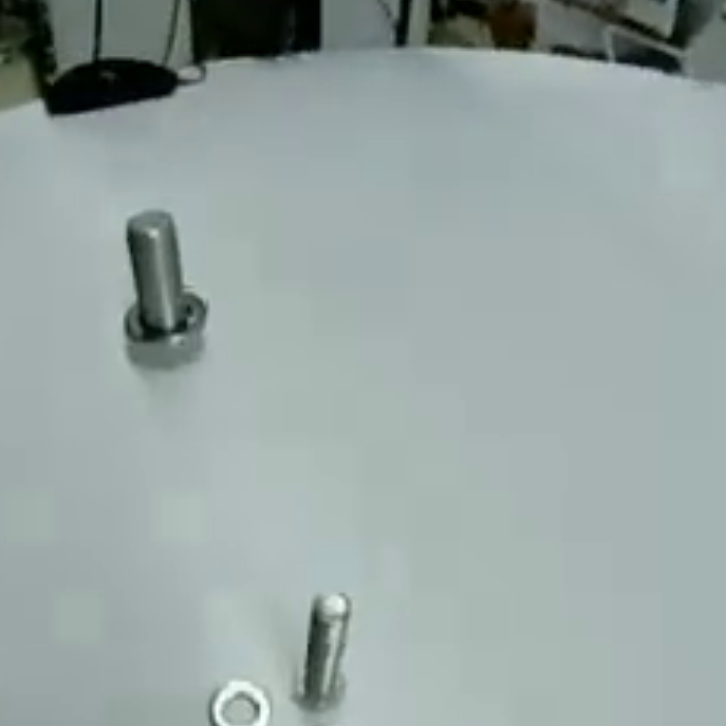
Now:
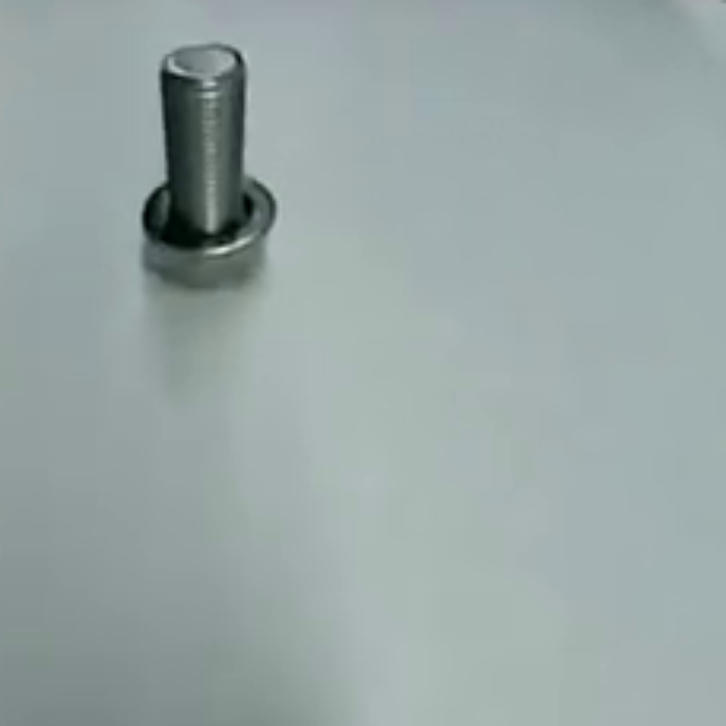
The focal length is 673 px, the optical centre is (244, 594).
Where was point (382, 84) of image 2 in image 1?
[255, 206]
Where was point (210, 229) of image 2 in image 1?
[169, 326]
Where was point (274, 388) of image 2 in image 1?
[235, 417]
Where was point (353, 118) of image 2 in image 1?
[241, 237]
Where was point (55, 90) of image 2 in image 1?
[24, 259]
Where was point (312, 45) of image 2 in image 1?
[198, 190]
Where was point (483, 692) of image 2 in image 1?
[423, 557]
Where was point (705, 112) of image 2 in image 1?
[505, 147]
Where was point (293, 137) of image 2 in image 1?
[204, 260]
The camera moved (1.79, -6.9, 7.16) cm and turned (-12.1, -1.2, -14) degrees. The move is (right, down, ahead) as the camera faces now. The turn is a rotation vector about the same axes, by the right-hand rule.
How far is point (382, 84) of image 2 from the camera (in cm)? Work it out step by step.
Same point in image 1: (255, 206)
Lens distortion: too large to triangulate
Depth ≈ 21.9 cm
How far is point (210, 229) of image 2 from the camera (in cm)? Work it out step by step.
Same point in image 1: (169, 326)
Lens distortion: too large to triangulate
Depth ≈ 16.5 cm
